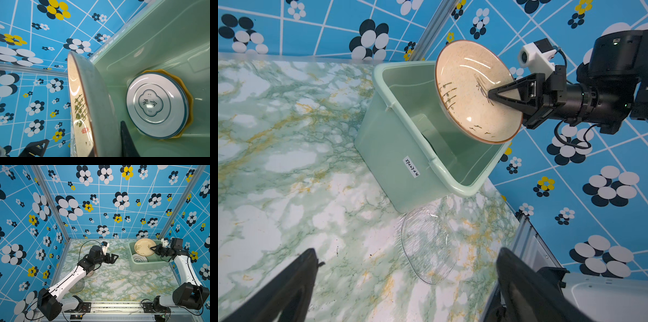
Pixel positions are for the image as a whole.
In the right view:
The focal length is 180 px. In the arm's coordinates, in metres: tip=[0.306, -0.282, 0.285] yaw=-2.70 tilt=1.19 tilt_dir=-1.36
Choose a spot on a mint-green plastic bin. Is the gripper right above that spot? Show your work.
Mint-green plastic bin: at (405, 119)
Where the gripper would land: (313, 290)
Error right in the picture ≈ 0.045 m
Error up in the picture ≈ 0.191 m
Picture right, in the arm's axes = (cos(yaw), sin(yaw)) = (cos(-2.70), sin(-2.70)) = (-0.904, -0.427)
Picture up, in the arm's axes = (-sin(yaw), cos(yaw)) = (0.427, -0.904)
Move = error right × picture right + error up × picture up = 0.045 × (-0.904, -0.427) + 0.191 × (0.427, -0.904) = (0.041, -0.192) m
New position = tip + move = (0.306, -0.282) + (0.041, -0.192) = (0.347, -0.474) m
Length of the move = √(0.041² + (-0.192)²) = 0.196 m
Lined up (within 0.02 m)? 0.196 ≥ 0.02, so no
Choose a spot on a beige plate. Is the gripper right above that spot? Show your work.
Beige plate: at (473, 93)
Where the gripper would land: (313, 290)
Error right in the picture ≈ 0.149 m
Error up in the picture ≈ 0.255 m
Picture right, in the arm's axes = (cos(yaw), sin(yaw)) = (cos(-2.70), sin(-2.70)) = (-0.904, -0.427)
Picture up, in the arm's axes = (-sin(yaw), cos(yaw)) = (0.427, -0.904)
Move = error right × picture right + error up × picture up = 0.149 × (-0.904, -0.427) + 0.255 × (0.427, -0.904) = (-0.026, -0.294) m
New position = tip + move = (0.306, -0.282) + (-0.026, -0.294) = (0.280, -0.576) m
Length of the move = √((-0.026)² + (-0.294)²) = 0.295 m
Lined up (within 0.02 m)? 0.295 ≥ 0.02, so no
